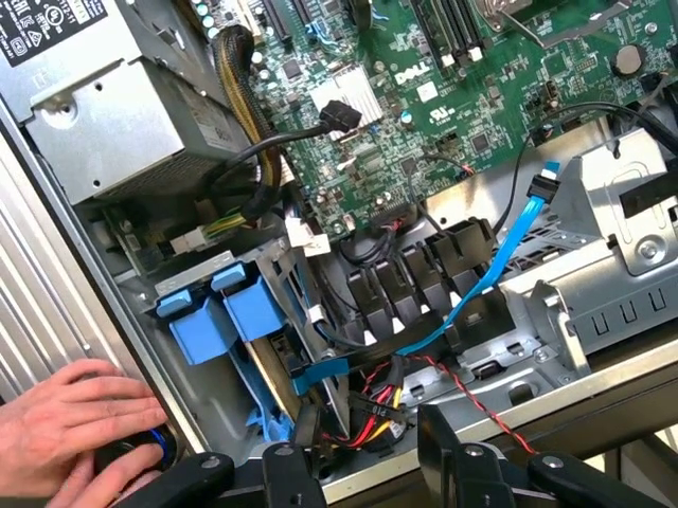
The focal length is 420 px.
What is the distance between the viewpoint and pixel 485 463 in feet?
0.30

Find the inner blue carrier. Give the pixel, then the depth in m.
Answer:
(253, 309), 0.216 m

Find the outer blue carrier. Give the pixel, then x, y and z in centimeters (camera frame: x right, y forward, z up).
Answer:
(193, 325), at (-7.6, 21.7, -3.5)

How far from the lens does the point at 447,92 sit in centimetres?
32.6

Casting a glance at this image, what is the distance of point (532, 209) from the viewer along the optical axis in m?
0.23

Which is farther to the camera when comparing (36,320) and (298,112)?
(36,320)

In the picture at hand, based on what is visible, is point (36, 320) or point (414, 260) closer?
point (414, 260)

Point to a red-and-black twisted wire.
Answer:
[496, 419]

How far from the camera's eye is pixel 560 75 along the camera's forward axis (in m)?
0.32

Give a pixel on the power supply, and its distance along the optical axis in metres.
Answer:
(117, 126), 0.191 metres

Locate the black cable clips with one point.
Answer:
(424, 280)

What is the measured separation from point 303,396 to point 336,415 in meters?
0.02

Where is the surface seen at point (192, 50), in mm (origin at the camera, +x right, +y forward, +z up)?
(-102, 289, 146)

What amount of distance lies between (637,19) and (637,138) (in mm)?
134

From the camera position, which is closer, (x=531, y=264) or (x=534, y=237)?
(x=531, y=264)

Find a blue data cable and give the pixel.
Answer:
(501, 255)

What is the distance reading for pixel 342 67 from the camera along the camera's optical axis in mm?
323

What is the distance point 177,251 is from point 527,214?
208mm

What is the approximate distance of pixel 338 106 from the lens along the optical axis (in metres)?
0.28

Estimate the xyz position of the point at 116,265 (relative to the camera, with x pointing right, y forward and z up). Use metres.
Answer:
(-0.116, 0.217, -0.003)

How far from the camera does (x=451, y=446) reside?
101 mm

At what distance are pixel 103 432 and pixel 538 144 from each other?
0.42m

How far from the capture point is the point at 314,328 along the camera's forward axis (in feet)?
0.88
